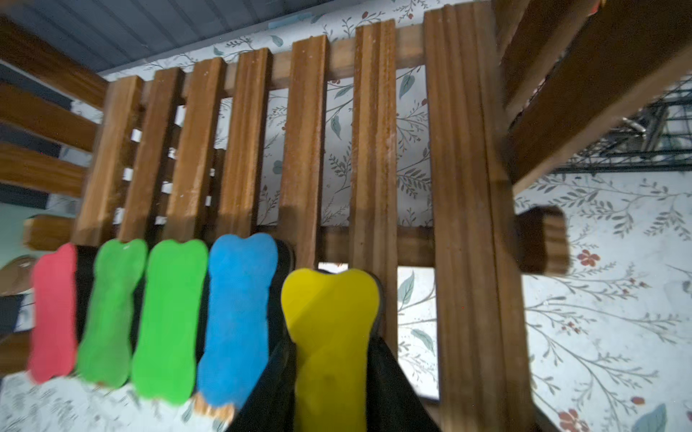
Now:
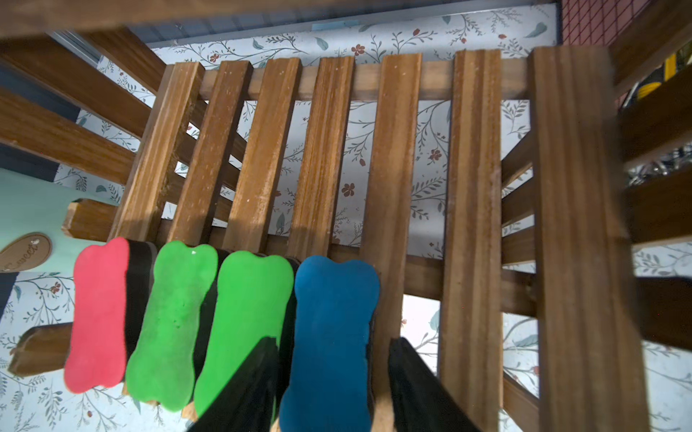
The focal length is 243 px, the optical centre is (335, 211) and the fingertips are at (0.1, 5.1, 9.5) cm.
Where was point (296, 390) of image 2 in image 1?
[210, 355]
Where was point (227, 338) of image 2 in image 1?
[155, 319]
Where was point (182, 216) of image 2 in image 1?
[128, 219]
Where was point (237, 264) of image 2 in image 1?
[161, 252]
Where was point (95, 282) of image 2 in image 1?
[49, 285]
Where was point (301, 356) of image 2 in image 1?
[214, 325]
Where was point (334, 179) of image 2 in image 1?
[254, 165]
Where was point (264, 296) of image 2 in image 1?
[185, 277]
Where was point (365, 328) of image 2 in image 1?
[266, 293]
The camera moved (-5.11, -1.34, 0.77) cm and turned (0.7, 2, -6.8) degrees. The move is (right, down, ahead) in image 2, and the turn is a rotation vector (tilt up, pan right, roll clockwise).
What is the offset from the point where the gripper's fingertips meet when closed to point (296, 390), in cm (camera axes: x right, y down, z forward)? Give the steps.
In image 1: (210, 355)
Lens distortion: small
Without the rotation = (210, 355) rotated by (-0.7, -2, 6.8) degrees = (181, 345)
Disparity in x = 181 - 296 = -115 px
Pixels from centre = 181 - 335 = -154 px
Depth = (focal length × move right - pixels from centre × move ahead) / disparity = (243 × (-5.11) - (-154) × 0.77) / (-115) = (-1241.73 - (-118.58)) / (-115) = -1123.15 / (-115) = 9.8 cm
Right of the camera ≈ -1.5 cm
Down from the camera ≈ 6.7 cm
Offset = (right, down, depth) - fingertips = (-1.5, 6.7, 9.8) - (0.1, 5.1, 9.5) = (-1.6, 1.6, 0.3) cm
Between the fingers? maybe
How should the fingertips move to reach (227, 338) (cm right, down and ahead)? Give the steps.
In image 1: (155, 319)
Lens distortion: small
Without the rotation = (155, 319) rotated by (-0.7, -2, 6.8) degrees = (128, 302)
Disparity in x = 128 - 227 = -99 px
Pixels from centre = 128 - 335 = -207 px
Depth = (focal length × move right - pixels from centre × move ahead) / disparity = (243 × (-5.11) - (-207) × 0.77) / (-99) = (-1241.73 - (-159.39)) / (-99) = -1082.34 / (-99) = 10.9 cm
Right of the camera ≈ -4.8 cm
Down from the camera ≈ 5.3 cm
Offset = (right, down, depth) - fingertips = (-4.8, 5.3, 10.9) - (0.1, 5.1, 9.5) = (-4.9, 0.2, 1.4) cm
Between the fingers? maybe
